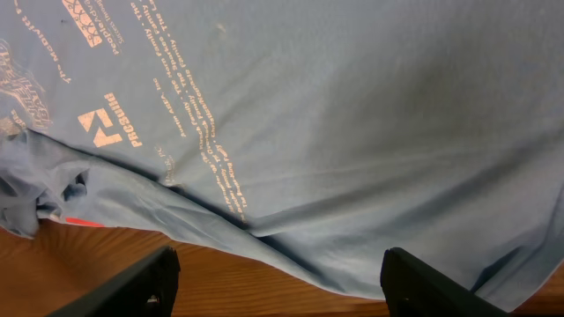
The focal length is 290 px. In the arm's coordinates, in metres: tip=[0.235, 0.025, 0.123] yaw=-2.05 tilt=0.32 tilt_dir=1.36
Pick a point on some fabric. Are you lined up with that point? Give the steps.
Fabric: at (310, 133)
Spot straight below the gripper: (337, 119)
Error right in the picture ≈ -0.020 m
Error up in the picture ≈ -0.014 m
Picture right, in the arm's axes = (cos(yaw), sin(yaw)) = (cos(-2.05), sin(-2.05)) = (-0.461, -0.887)
Picture up, in the arm's axes = (-sin(yaw), cos(yaw)) = (0.887, -0.461)
Move = error right * picture right + error up * picture up = -0.020 * (-0.461, -0.887) + (-0.014) * (0.887, -0.461) = (-0.003, 0.024) m
Goal = tip + move = (0.235, 0.025) + (-0.003, 0.024) = (0.232, 0.049) m
Length of the move = sqrt((-0.003)^2 + 0.024^2) = 0.024 m
Lined up (within 0.02 m)? 0.024 >= 0.02, so no
